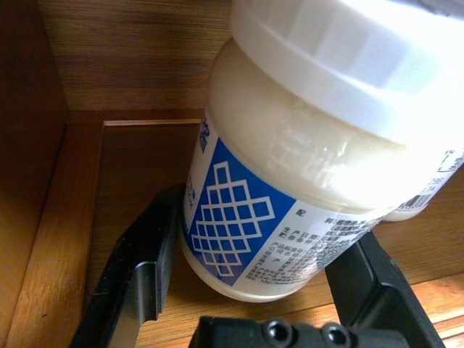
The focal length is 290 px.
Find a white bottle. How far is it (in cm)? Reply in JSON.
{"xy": [317, 128], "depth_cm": 5.4}
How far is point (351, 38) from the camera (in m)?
0.046
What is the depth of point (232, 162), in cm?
6.4
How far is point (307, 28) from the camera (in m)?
0.048
